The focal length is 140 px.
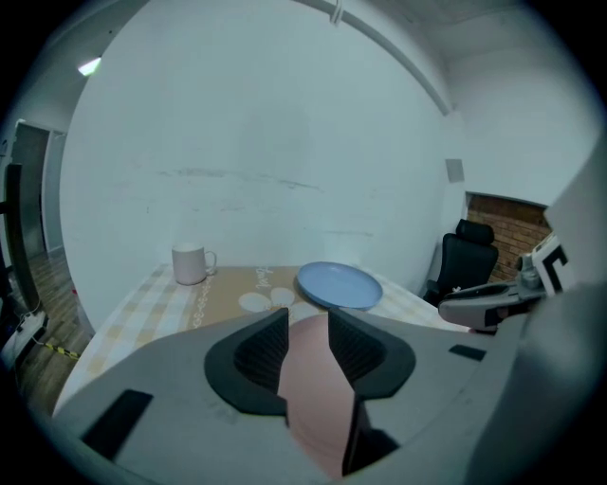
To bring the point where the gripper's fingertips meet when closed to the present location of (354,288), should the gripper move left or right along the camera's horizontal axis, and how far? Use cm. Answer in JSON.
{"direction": "right", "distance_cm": 13.8}

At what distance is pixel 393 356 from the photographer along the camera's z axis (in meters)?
0.044

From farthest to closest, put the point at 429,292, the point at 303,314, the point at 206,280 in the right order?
the point at 429,292
the point at 206,280
the point at 303,314

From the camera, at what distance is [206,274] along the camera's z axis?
1.117 feet

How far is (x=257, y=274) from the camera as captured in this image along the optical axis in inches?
16.46

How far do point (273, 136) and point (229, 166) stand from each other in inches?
6.40

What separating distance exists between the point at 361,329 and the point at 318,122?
58.0 cm

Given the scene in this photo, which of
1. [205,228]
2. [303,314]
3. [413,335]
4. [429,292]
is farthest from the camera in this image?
[429,292]

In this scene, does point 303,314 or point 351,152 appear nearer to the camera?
point 303,314

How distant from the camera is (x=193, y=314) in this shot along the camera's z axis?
215mm

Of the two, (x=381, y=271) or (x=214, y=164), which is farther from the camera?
(x=381, y=271)

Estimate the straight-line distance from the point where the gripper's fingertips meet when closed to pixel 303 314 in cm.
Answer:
20.5

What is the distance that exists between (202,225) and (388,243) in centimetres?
83.2

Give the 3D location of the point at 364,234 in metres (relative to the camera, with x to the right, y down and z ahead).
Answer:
(0.263, -0.029, 0.624)

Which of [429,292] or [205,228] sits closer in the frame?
[205,228]

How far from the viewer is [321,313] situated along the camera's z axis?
298 mm

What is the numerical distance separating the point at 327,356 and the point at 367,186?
608 mm

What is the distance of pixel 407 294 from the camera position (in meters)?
0.407

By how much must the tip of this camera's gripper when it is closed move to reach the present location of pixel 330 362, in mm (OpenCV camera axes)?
(28, 131, 66)

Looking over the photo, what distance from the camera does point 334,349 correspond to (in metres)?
0.096

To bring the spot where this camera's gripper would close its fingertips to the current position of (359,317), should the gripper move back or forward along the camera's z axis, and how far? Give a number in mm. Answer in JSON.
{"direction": "back", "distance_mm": 20}

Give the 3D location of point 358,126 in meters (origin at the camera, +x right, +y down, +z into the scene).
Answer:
(0.213, -0.471, 0.475)

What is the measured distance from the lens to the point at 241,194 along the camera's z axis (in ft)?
1.297

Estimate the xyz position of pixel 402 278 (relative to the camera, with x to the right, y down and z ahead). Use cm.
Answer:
(68.3, 27.4, 89.4)

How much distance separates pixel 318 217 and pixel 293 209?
0.319 feet

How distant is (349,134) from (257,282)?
2.037ft

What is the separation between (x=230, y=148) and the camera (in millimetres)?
347
